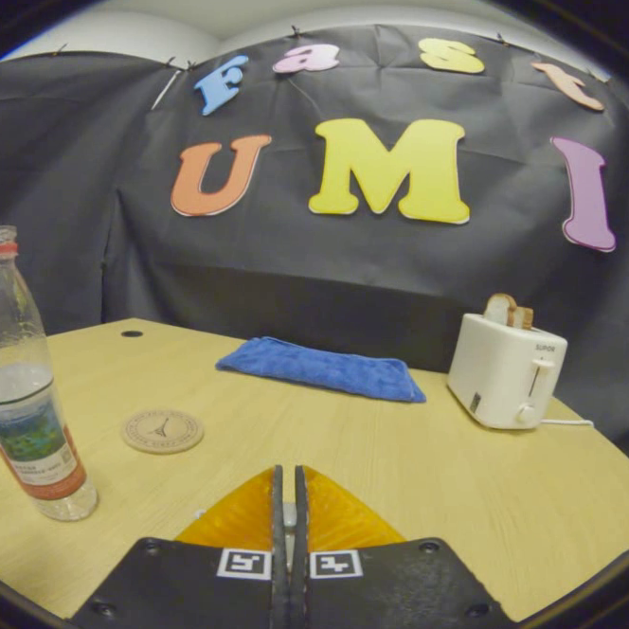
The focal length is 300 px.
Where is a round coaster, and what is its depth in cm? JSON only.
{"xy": [161, 432], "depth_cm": 29.6}
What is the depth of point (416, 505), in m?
0.216
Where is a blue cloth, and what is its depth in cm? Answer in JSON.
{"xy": [376, 378], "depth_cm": 51.3}
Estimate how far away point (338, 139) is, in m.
0.594
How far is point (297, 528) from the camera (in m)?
0.085
